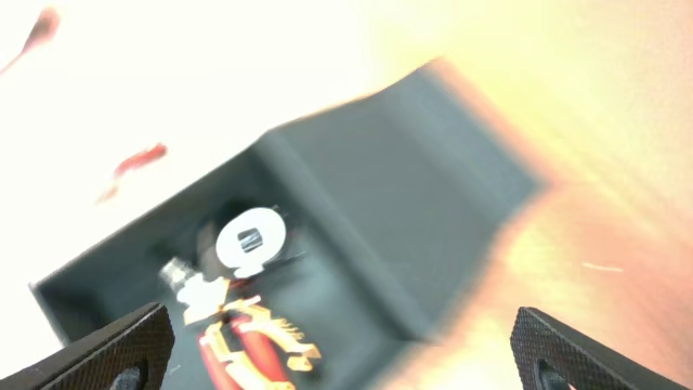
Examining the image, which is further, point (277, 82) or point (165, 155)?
point (277, 82)

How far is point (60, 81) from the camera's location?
1.153ft

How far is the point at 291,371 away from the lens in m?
0.291

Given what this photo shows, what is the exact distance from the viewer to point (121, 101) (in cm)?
35.4

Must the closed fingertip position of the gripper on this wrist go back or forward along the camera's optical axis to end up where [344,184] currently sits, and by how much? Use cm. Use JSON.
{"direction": "forward", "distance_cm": 19.7}

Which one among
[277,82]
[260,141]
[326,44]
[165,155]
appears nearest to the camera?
[260,141]

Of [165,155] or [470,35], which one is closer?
[165,155]

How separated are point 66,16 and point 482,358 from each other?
551 millimetres

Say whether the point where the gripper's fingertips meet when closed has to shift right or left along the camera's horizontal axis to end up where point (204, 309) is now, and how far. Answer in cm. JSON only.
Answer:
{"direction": "left", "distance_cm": 10.7}

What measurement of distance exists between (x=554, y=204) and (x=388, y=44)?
10.51 inches

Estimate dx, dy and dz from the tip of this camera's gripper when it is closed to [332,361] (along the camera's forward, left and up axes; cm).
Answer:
(21.0, 0.9, -11.1)

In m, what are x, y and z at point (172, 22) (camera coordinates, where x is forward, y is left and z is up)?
(0.393, 0.192, 0.194)

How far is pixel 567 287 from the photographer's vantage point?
35.8 centimetres

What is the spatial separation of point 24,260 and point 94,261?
105mm

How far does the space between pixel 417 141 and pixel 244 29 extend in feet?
0.777

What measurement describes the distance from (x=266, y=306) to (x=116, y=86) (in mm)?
272

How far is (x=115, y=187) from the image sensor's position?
0.325m

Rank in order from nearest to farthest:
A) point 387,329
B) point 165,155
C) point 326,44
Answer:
point 387,329
point 165,155
point 326,44

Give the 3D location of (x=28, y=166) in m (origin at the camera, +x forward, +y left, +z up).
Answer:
(0.320, 0.290, 0.025)

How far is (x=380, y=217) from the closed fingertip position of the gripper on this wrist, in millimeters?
198

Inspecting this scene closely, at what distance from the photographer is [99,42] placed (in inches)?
14.63

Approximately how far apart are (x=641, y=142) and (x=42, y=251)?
62.5cm

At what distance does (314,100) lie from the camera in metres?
0.387

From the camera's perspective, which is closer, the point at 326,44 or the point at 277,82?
the point at 277,82

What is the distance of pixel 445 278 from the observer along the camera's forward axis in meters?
0.284

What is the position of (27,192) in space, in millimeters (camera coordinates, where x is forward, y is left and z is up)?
(313, 284, 1)

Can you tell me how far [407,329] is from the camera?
25.0 cm
